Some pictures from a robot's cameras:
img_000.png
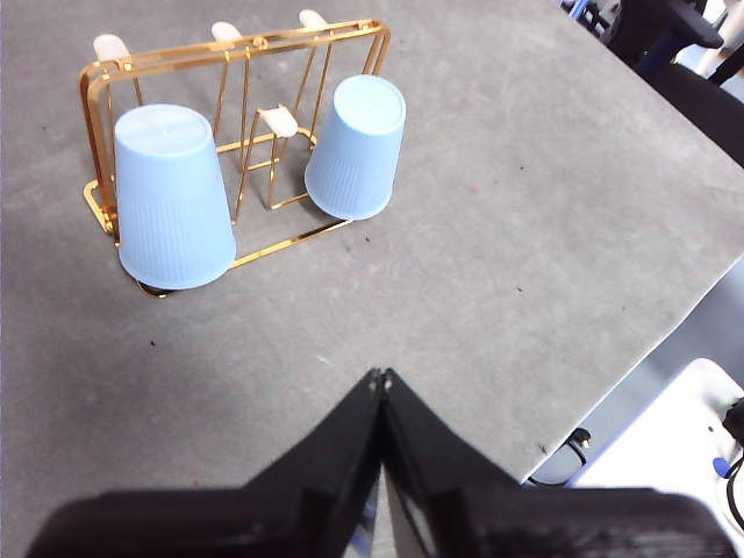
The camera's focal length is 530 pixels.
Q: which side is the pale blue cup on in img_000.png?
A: left
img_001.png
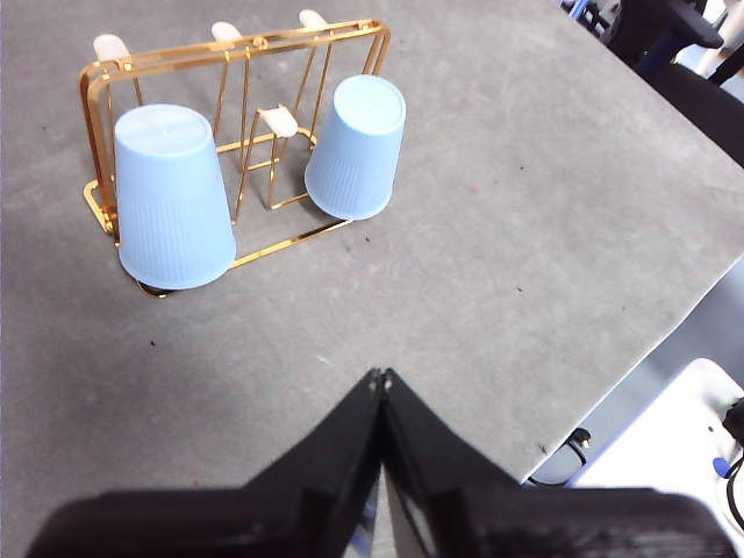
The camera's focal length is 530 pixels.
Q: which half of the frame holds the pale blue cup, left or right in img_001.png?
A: left
